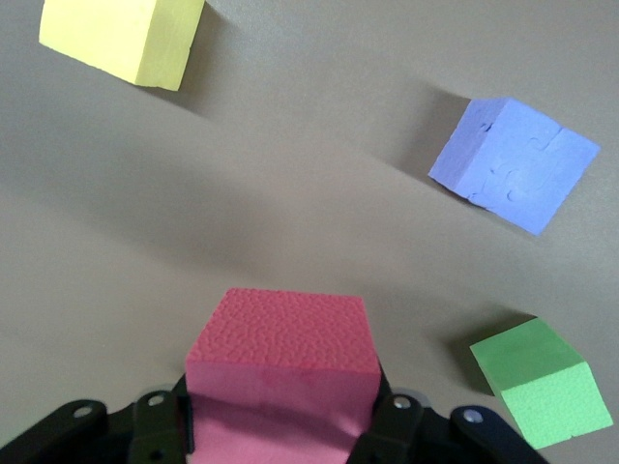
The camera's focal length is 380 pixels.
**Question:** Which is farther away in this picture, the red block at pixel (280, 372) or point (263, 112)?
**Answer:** point (263, 112)

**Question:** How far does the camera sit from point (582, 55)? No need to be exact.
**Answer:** approx. 25 cm

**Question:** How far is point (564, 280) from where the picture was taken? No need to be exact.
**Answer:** approx. 29 cm

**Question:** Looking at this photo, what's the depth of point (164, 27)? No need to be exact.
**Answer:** approx. 22 cm

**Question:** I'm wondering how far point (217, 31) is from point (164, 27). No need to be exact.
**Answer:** approx. 5 cm

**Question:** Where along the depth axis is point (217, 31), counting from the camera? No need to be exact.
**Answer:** approx. 25 cm

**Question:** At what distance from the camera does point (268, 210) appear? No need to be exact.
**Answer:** approx. 29 cm

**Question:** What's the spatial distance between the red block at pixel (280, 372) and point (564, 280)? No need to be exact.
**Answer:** approx. 28 cm

